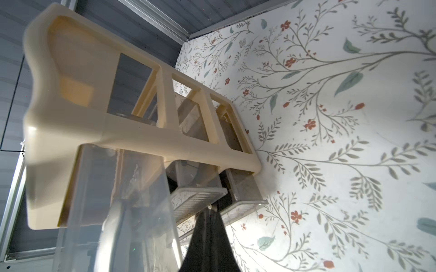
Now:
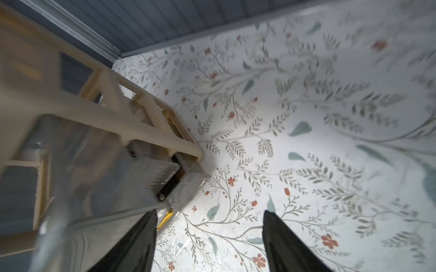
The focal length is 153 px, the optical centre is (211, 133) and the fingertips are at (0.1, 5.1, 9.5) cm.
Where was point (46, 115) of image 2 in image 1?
[85, 145]
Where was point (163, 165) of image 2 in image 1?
[207, 192]
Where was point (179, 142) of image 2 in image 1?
[232, 156]
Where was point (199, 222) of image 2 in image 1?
[247, 244]
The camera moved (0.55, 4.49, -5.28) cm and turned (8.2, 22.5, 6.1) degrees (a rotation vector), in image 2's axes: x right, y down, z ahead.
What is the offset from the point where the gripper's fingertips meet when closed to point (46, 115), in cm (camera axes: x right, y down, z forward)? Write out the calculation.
Match in image 1: (85, 145)
Lens distortion: small
Without the rotation = (85, 145) rotated by (-8.2, -22.5, -6.1) degrees = (-82, 211)
Parallax in x = -82 - 46 = -128 px
Pixels from centre = -82 - 211 = -293 px
Depth = (focal length × move right - pixels from centre × move ahead) / parallax = (153 × 0.55 - (-293) × (-5.28)) / (-128) = (84.15 - 1547.04) / (-128) = -1462.89 / (-128) = 11.4 cm
Right of the camera ≈ -12.4 cm
Down from the camera ≈ -1.2 cm
From the fingertips = (right, down, depth) - fingertips = (-12.4, -1.2, 11.4) - (0.1, 5.1, 9.5) = (-12.5, -6.3, 1.9) cm
Would closing now pinch that exact spot? no
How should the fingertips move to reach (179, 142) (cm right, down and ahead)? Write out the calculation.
Match in image 1: (232, 156)
Lens distortion: small
Without the rotation = (232, 156) rotated by (-8.2, -22.5, -6.1) degrees = (174, 181)
Parallax in y = 181 - 142 = 39 px
Pixels from centre = 181 - 133 = 48 px
Depth = (focal length × move down - pixels from centre × move ahead) / parallax = (153 × 4.49 - 48 × (-5.28)) / 39 = (686.97 - (-253.44)) / 39 = 940.41 / 39 = 24.1 cm
Right of the camera = (x - centre x) × depth / focal length = (179 - 211) × 24.1 / 153 = -5.0 cm
Down from the camera = (y - centre y) × depth / focal length = (142 - 133) × 24.1 / 153 = 1.4 cm
From the fingertips = (right, down, depth) - fingertips = (-5.0, 1.4, 24.1) - (0.1, 5.1, 9.5) = (-5.1, -3.7, 14.6) cm
Would closing now pinch that exact spot? no
